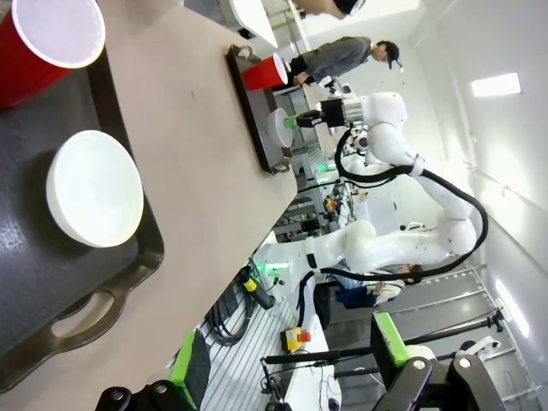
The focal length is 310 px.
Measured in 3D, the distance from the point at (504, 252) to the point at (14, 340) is 14.9 ft.
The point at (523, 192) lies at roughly 8.5 ft from the camera.
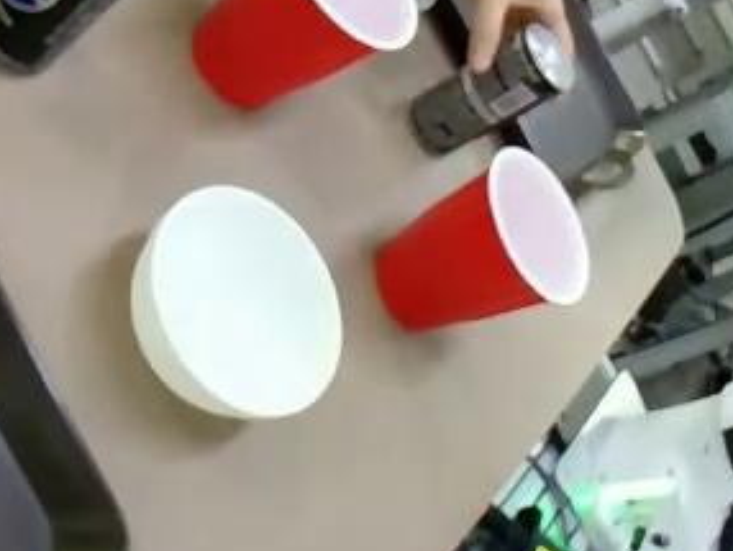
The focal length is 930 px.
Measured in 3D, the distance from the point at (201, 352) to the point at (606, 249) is 1.8 ft.
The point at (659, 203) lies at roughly 3.5 ft from the camera.
